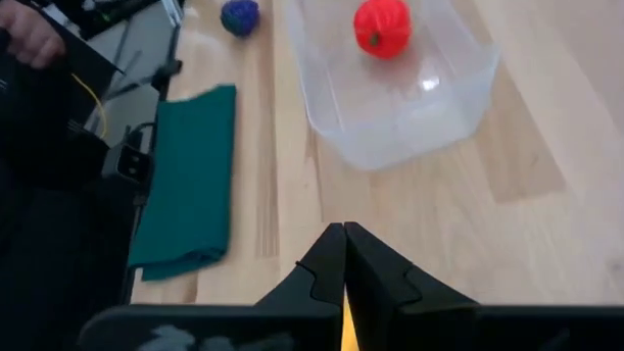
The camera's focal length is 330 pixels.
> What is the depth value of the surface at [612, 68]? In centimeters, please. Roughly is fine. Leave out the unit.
27
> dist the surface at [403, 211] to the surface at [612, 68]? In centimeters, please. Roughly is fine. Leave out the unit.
20
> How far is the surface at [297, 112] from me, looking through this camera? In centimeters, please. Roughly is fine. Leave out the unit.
39
